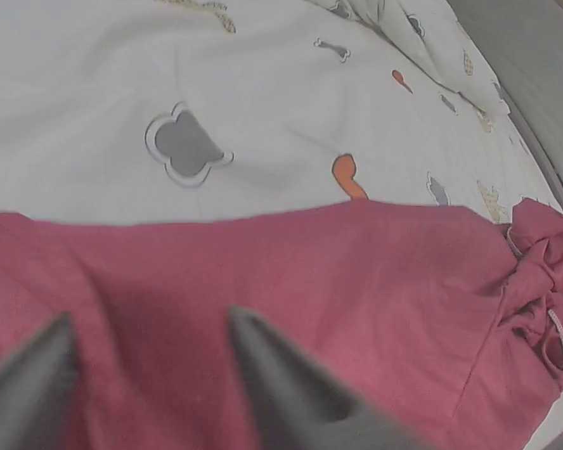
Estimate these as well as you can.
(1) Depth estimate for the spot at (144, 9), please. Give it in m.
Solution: 0.203 meters
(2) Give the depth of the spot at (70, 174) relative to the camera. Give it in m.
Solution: 0.124 meters
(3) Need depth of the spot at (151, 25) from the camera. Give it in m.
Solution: 0.199 meters
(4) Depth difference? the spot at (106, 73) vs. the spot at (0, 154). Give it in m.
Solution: 0.051 meters
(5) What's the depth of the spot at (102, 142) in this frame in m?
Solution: 0.139 meters
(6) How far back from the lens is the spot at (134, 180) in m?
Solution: 0.145 meters
